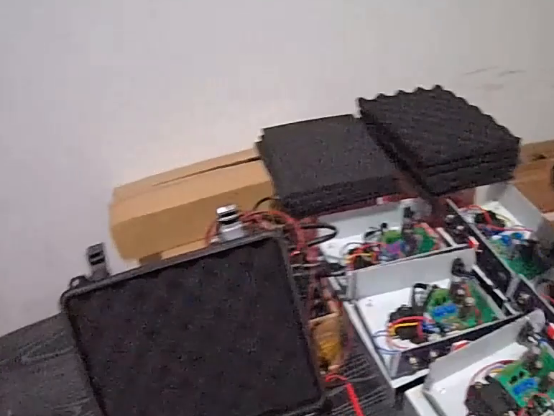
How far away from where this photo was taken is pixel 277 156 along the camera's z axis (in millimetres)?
810

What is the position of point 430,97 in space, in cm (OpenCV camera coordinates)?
(29.0, -22.4, 80.7)

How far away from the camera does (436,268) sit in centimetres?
62.1

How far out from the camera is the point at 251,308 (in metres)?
0.485

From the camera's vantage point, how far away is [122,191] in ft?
3.601

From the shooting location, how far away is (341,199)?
728 mm

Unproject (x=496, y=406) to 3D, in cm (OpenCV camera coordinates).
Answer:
(26.6, 24.0, 45.1)

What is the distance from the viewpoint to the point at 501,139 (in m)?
0.699

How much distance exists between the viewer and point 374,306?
1.986ft

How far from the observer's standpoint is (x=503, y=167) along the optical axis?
69.1cm

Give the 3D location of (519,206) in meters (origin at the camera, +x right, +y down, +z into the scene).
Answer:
(0.437, -0.014, 0.719)

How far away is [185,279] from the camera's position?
1.584ft
